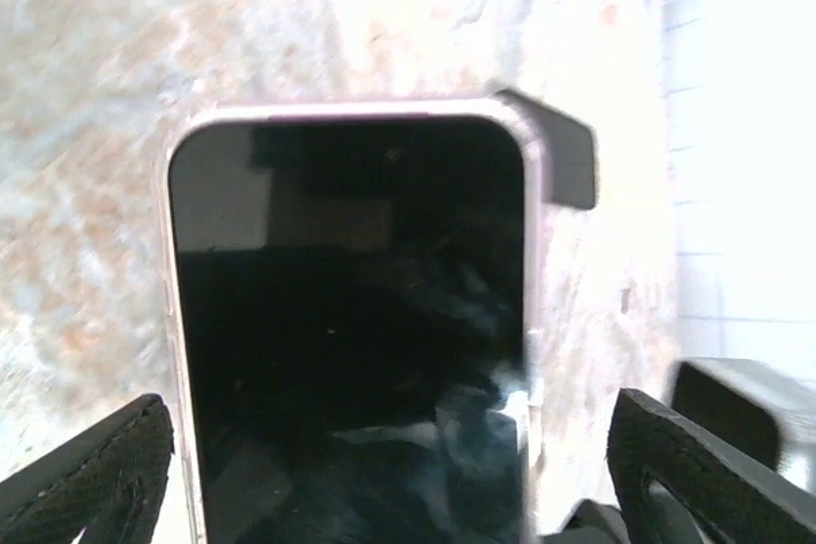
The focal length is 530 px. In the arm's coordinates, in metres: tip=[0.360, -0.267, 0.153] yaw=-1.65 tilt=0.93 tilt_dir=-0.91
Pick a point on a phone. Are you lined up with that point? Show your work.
Phone: pixel (352, 243)
Going straight down, the gripper lands at: (313, 401)
Error right in the image: about 0.002 m
Error up in the image: about 0.033 m
Image right, in the arm's axes = (cos(yaw), sin(yaw)) = (cos(-1.65), sin(-1.65)) = (-0.079, -0.997)
Image up, in the arm's axes = (-sin(yaw), cos(yaw)) = (0.997, -0.079)
Move = error right * image right + error up * image up = 0.002 * (-0.079, -0.997) + 0.033 * (0.997, -0.079) = (0.033, -0.005) m
Target = tip + move = (0.360, -0.267) + (0.033, -0.005) = (0.393, -0.272) m
Distance to move = sqrt(0.033^2 + (-0.005)^2) = 0.033 m
Lined up (within 0.02 m)? 0.033 >= 0.02, so no
